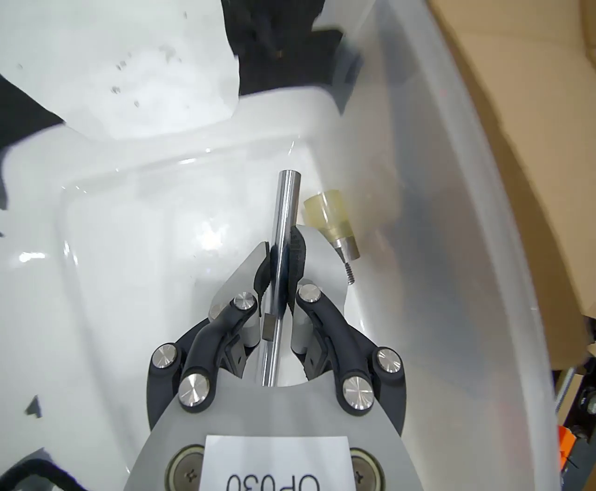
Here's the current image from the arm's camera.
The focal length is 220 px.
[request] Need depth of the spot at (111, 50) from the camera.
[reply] roughly 6.1 inches
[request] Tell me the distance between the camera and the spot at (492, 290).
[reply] roughly 7.2 inches
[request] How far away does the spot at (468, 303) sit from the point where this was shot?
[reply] roughly 7.1 inches
